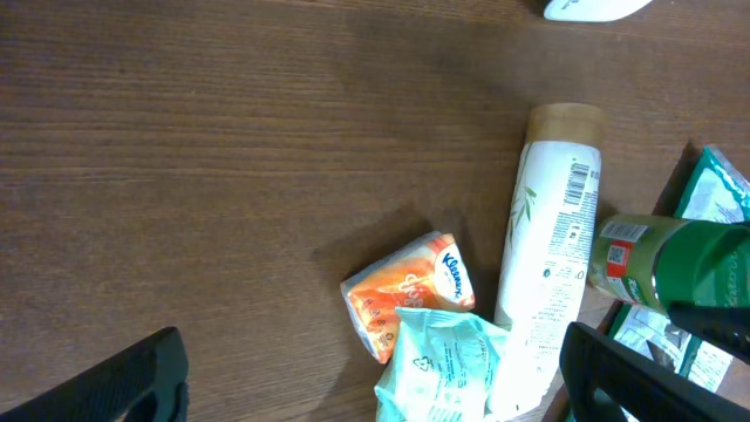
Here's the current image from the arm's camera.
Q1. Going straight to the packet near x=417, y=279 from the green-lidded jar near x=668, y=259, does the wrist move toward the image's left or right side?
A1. left

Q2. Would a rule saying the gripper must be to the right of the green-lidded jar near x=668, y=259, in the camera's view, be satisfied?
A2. no

